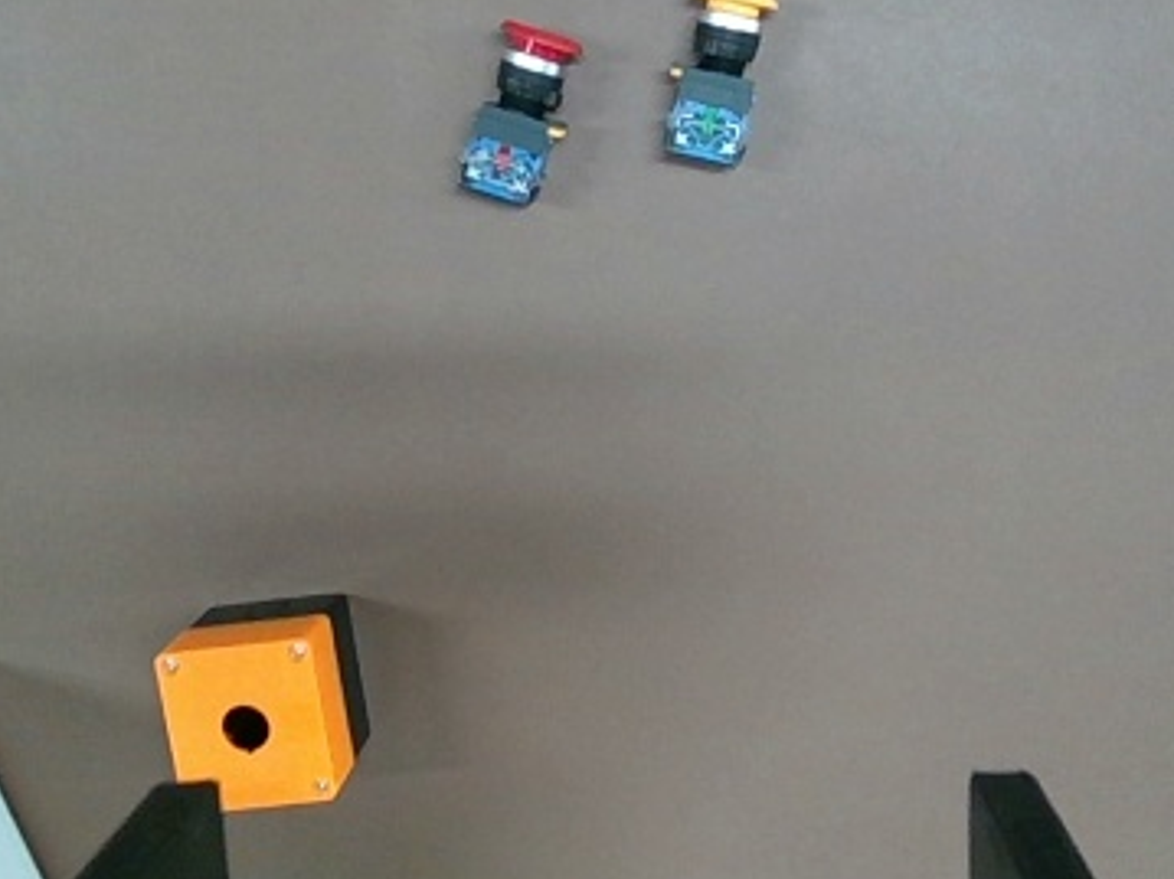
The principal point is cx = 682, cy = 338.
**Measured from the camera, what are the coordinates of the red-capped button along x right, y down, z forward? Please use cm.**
(-6.9, -13.3, 55.9)

